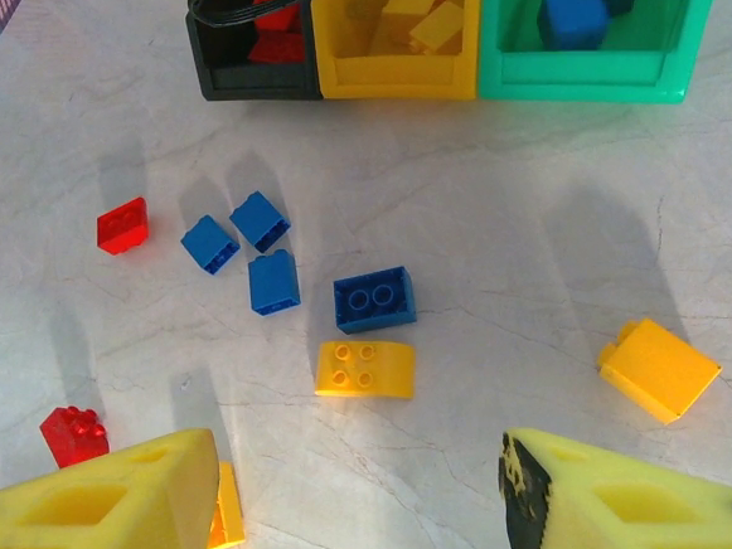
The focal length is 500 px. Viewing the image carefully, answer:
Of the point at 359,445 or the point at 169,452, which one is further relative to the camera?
the point at 359,445

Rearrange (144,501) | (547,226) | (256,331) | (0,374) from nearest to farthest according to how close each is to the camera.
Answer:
(144,501) < (547,226) < (256,331) < (0,374)

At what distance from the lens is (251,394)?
0.34m

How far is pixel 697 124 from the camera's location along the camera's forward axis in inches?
12.19

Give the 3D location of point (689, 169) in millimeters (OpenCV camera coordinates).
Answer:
(195, -63, 301)

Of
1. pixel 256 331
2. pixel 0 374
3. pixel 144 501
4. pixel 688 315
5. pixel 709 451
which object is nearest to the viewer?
pixel 144 501

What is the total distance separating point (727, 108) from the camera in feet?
1.01

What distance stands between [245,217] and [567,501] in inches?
13.56

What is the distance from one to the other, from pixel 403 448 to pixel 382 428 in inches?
0.69

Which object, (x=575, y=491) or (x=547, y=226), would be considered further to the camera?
(x=547, y=226)

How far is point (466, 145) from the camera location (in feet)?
1.17

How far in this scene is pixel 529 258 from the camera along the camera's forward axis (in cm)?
31.2

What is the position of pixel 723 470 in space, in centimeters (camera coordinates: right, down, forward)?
(17.2, 9.4, 24.3)

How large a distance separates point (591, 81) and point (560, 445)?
286 mm

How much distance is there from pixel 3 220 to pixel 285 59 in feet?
1.15

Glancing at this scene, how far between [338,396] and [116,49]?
500mm

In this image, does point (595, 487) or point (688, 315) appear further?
point (688, 315)

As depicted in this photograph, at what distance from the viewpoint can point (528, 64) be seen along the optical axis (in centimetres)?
31.3

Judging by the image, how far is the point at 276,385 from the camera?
33.5 cm

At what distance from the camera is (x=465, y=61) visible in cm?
32.6

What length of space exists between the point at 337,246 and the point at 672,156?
0.22 m

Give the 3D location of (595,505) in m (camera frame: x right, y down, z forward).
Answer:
(0.029, 0.030, 0.064)

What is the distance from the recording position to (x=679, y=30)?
0.28m
